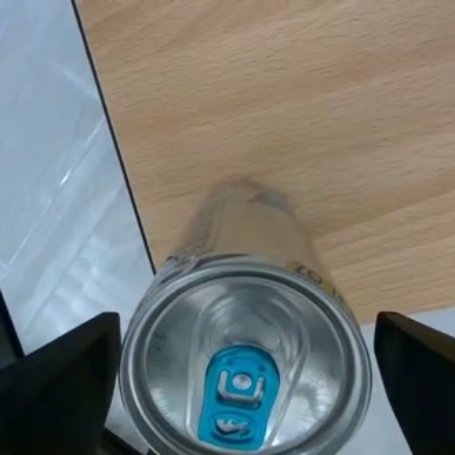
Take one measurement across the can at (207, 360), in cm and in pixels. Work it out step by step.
Actual span ≈ 5.7 cm
Endpoints: (126, 408), (335, 287)
Apparent span = √((335 - 126)² + (408 - 287)²) = 241 px
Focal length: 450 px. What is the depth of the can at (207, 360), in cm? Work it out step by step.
Distance from the camera = focal length × actual span / apparent span = 450 × 5.7 / 241 = 10.6 cm
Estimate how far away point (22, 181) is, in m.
0.274
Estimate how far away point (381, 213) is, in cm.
20.5
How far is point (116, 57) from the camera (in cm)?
20.0
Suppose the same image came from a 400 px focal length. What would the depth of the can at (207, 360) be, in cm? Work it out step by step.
Distance from the camera = focal length × actual span / apparent span = 400 × 5.7 / 241 = 9.5 cm
